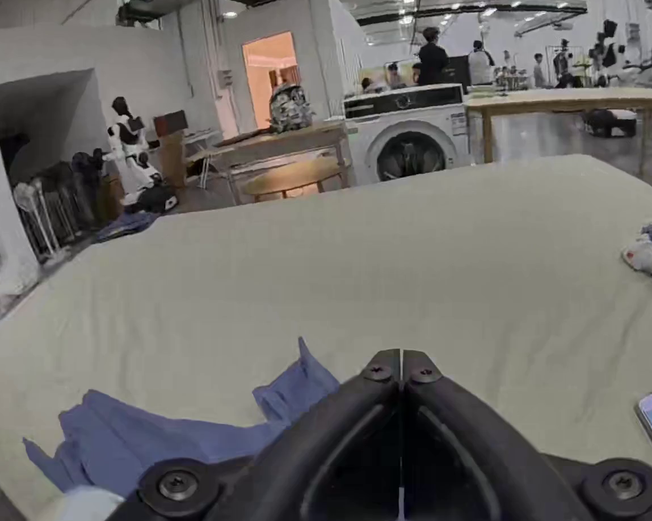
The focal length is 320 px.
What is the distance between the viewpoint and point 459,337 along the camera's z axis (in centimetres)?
40.3

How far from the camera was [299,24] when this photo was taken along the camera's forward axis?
5.231 meters

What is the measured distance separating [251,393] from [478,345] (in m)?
0.307

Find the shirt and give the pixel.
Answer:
(139, 431)

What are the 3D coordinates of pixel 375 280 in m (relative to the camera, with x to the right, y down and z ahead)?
(0.087, 0.036, 0.575)

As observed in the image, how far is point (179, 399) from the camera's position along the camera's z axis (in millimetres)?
432

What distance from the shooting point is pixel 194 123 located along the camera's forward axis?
5907mm

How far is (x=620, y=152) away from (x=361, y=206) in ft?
11.348

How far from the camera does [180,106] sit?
18.488ft

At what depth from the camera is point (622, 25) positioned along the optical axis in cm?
291.6

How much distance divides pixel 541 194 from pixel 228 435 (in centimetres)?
83.4

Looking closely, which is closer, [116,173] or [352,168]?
[352,168]

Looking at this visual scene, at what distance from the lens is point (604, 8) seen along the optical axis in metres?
2.952

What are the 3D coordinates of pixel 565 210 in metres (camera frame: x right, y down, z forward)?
(0.536, -0.100, 0.583)

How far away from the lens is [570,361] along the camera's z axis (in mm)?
298

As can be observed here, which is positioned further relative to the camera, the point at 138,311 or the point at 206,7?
the point at 206,7

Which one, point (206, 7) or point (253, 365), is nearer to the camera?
point (253, 365)

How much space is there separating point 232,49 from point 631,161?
23.435 feet
